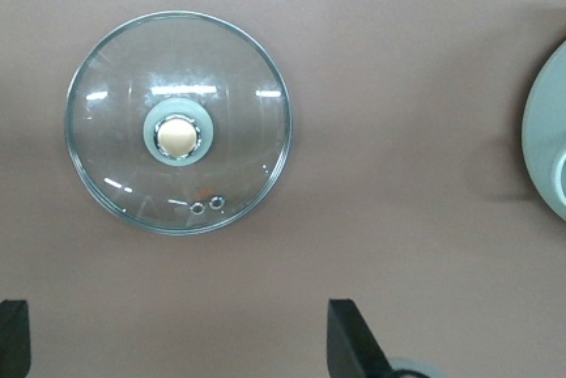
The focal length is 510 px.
<question>Would the hand remain short of the lid at pixel x=179, y=119 following a 50 cm forward move along its axis? Write 1 for yes and 0 for no.</question>
<answer>0</answer>
<question>left or right for the lid at pixel x=179, y=119</question>
<answer>left</answer>
<question>Please tell me if, in the camera image, the end effector must shift up or down to be aimed at the lid at pixel x=179, y=119.</question>
<answer>up</answer>
